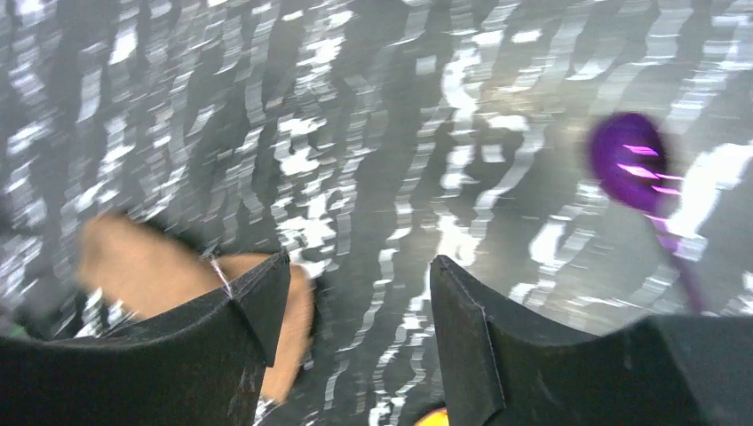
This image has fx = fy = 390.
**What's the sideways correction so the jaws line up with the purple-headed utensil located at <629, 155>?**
It's 5.8 in to the right.

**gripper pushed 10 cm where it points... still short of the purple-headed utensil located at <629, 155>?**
no

